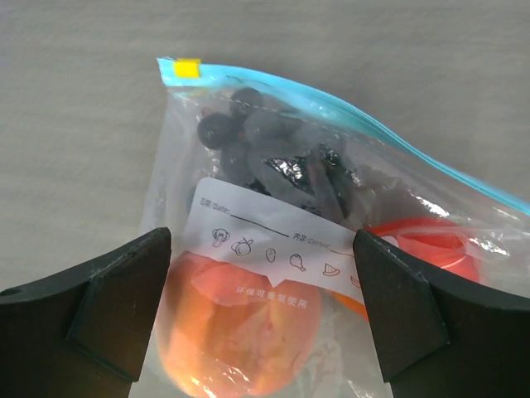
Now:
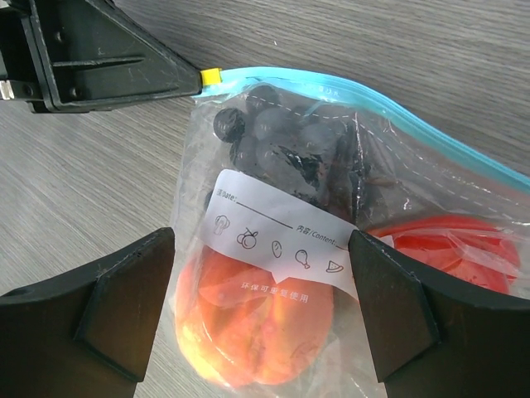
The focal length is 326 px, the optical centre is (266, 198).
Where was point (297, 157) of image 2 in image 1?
moved
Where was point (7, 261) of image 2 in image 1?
out of view
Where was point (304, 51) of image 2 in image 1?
hidden
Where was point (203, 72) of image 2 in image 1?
moved
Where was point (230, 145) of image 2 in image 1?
moved
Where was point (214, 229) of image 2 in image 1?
moved
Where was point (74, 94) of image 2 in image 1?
moved
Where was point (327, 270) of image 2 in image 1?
moved
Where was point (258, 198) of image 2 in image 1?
moved
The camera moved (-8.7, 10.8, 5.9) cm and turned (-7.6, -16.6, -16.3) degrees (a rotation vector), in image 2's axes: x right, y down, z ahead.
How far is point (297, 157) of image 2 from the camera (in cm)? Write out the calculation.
Same point in image 1: it moved, so can't triangulate
Depth ~ 14.5 cm
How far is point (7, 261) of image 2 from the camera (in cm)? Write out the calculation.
Same point in image 1: out of view, so can't triangulate
Depth ~ 36.4 cm
